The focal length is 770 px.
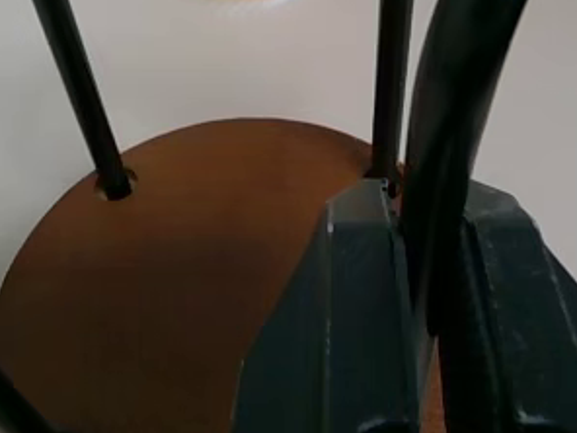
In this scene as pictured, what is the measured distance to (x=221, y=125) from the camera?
0.633 ft

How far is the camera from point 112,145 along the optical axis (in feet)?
0.552

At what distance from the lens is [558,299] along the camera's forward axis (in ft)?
0.225

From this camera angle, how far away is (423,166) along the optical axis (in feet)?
0.227

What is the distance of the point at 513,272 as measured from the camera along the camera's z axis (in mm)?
71

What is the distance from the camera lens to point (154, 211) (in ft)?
0.586

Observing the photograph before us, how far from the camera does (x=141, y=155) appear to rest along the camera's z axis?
18.8 centimetres

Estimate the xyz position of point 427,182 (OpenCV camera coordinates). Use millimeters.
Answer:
(13, -3, 70)

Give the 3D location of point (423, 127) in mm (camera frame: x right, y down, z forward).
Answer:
(12, -8, 67)

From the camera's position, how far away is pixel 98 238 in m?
0.174

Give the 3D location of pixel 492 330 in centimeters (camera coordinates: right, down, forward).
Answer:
(1.8, 1.0, 6.6)

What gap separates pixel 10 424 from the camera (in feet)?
0.417
